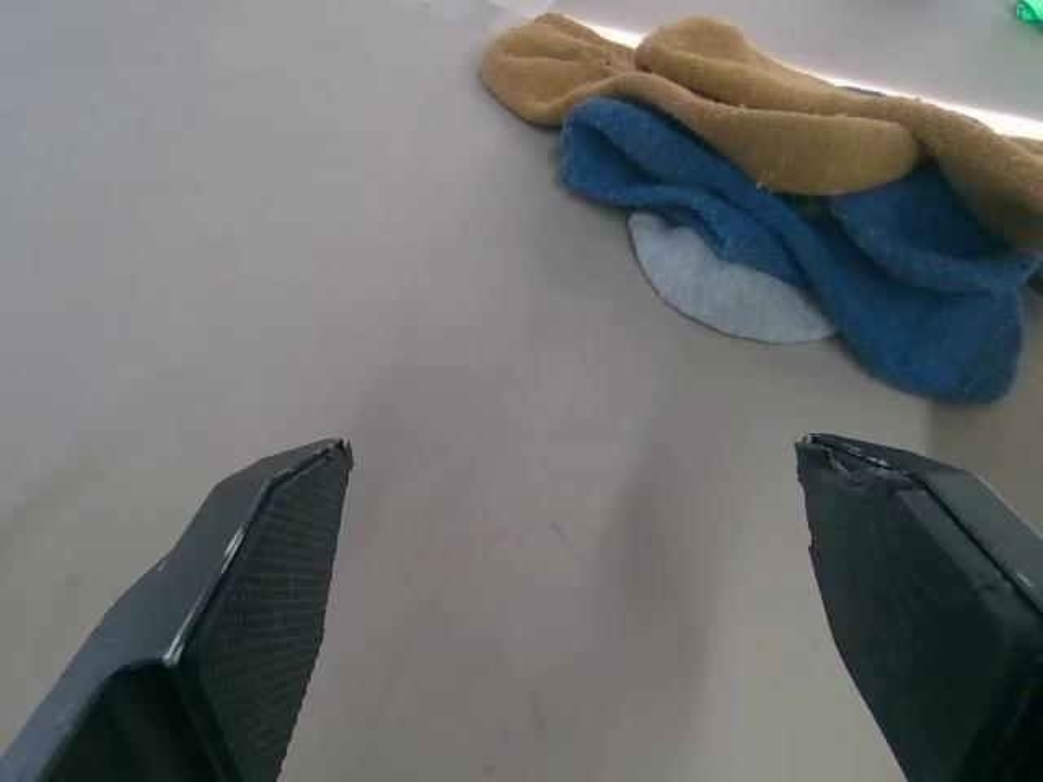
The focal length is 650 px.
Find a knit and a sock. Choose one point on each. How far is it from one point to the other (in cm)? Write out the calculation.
Knit: pixel (939, 342), depth ≈ 19.8 cm
Sock: pixel (729, 297), depth ≈ 21.2 cm
Difference across the image ≈ 6.3 cm
Depth difference = 21.2 - 19.8 = 1.4 cm
Total distance = √(difference across the image² + depth difference²) = √(6.3² + 1.4²) = 6.5 cm
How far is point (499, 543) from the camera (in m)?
0.15
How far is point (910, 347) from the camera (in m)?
0.20
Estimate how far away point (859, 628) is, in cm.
7.9
